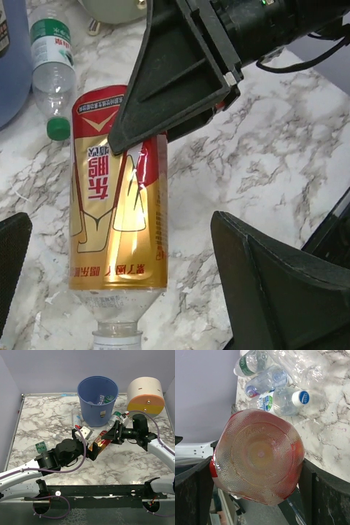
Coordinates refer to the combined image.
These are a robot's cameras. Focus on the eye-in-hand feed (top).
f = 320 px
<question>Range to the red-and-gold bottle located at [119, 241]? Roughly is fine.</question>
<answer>19 centimeters</answer>
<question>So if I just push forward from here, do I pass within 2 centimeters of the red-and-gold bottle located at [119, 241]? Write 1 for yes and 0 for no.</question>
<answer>0</answer>
